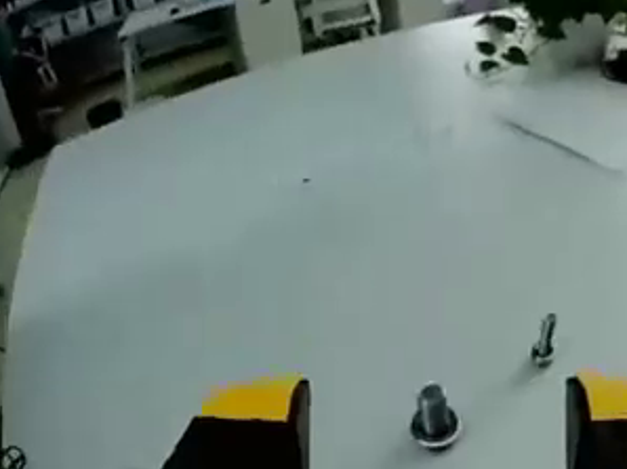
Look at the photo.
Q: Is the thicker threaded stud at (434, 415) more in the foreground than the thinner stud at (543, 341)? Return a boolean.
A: True
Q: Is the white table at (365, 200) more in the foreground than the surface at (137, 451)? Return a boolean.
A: False
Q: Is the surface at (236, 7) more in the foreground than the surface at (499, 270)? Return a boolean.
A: False
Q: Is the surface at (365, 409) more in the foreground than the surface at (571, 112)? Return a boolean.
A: True
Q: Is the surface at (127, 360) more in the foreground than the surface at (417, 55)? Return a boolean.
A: True
